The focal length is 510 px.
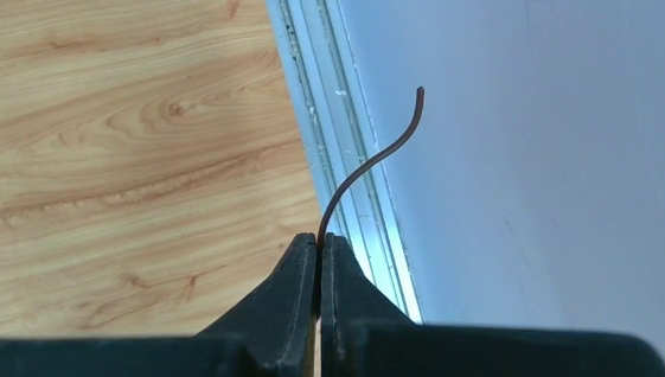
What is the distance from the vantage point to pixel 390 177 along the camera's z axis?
411 mm

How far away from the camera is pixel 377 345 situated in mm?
34

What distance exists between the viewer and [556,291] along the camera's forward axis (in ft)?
0.787

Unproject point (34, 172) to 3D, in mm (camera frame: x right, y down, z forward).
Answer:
(-205, -11, 341)

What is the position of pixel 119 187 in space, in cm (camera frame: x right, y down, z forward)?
(-15.0, -0.1, 35.2)

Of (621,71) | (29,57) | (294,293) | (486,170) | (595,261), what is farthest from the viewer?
(29,57)

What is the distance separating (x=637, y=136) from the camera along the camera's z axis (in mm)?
174

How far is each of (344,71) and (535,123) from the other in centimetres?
21.5

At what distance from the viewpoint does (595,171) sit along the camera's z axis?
0.644ft

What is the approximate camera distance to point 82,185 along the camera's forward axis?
1.140ft

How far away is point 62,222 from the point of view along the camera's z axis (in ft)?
1.124

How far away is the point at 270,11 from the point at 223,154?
0.123 m

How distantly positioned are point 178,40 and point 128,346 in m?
0.369

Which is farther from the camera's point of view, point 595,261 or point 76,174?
point 76,174

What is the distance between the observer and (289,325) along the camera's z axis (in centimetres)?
8.2

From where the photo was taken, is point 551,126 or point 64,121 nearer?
point 551,126

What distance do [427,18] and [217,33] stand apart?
0.542ft
